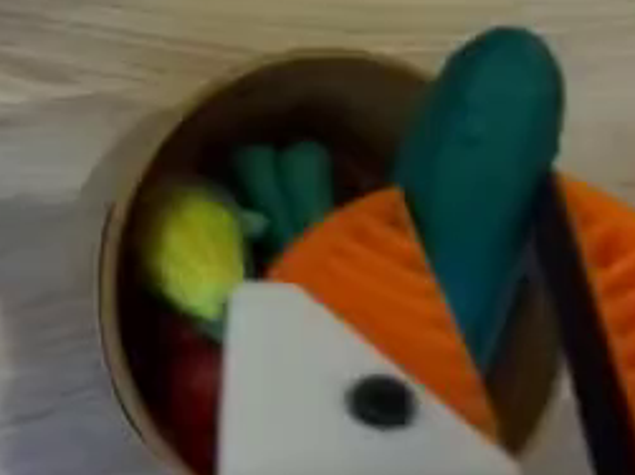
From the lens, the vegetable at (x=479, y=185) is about 7.1 inches away.
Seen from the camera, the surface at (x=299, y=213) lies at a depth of 10.8 inches.
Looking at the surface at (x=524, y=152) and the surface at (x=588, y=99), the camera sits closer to the surface at (x=524, y=152).
